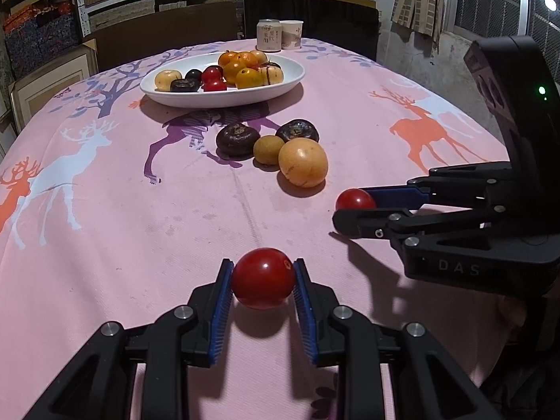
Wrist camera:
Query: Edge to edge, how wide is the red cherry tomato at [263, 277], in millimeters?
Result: Close to 29mm.
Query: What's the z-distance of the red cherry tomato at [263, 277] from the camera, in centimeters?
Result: It's about 10.1cm away.
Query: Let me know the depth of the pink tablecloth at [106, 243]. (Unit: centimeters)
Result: That's 15.8cm.
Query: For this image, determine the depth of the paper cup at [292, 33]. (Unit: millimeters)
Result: Looks like 531mm.
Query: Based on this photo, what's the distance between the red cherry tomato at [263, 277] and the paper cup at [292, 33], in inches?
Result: Close to 25.9in.
